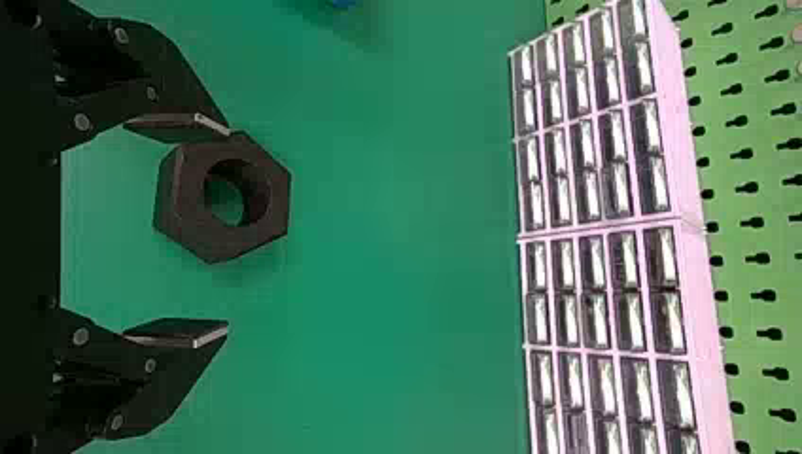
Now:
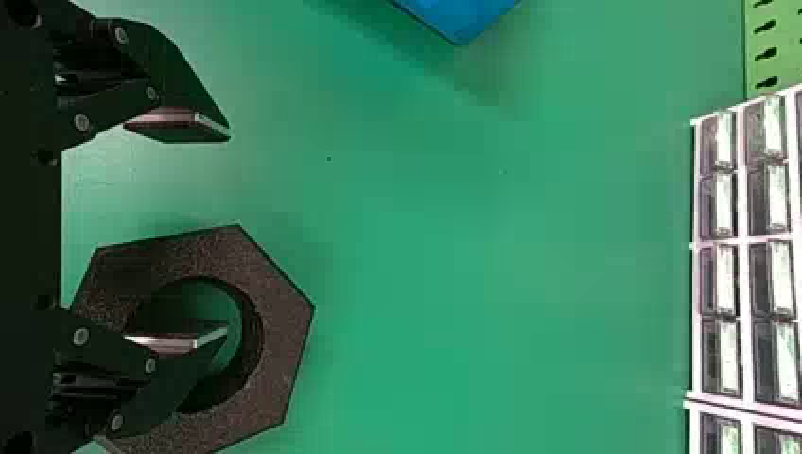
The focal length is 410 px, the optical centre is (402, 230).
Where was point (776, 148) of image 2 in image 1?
[554, 68]
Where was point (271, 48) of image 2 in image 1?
[218, 18]
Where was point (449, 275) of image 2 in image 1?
[355, 164]
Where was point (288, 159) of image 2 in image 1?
[244, 93]
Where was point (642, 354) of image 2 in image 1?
[485, 212]
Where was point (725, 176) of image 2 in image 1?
[528, 91]
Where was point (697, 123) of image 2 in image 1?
[511, 54]
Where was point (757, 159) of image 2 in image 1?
[545, 78]
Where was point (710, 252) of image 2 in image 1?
[523, 143]
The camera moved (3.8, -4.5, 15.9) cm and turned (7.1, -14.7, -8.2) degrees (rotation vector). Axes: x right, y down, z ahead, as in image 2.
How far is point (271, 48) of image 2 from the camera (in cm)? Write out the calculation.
In image 1: (218, 18)
Lens distortion: small
Without the rotation = (218, 18) rotated by (-7.1, 14.7, 8.2) degrees = (364, 76)
Shift in x = 364 - 271 = 93 px
Pixels from centre = 364 - 402 = -38 px
Depth = (focal length · move right - pixels from centre · move ahead) / shift = (410 · 3.8 - (-38) · 15.9) / 93 = (1558 - (-604.2)) / 93 = 2162.2 / 93 = 23.2 cm
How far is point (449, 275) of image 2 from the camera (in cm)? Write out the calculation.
In image 1: (355, 164)
Lens distortion: small
Without the rotation = (355, 164) rotated by (-7.1, 14.7, 8.2) degrees = (467, 217)
Shift in y = 217 - 275 = -58 px
Pixels from centre = 217 - 230 = -13 px
Depth = (focal length · move down - pixels from centre · move ahead) / shift = (410 · (-4.5) - (-13) · 15.9) / (-58) = (-1845 - (-206.7)) / (-58) = -1638.3 / (-58) = 28.2 cm
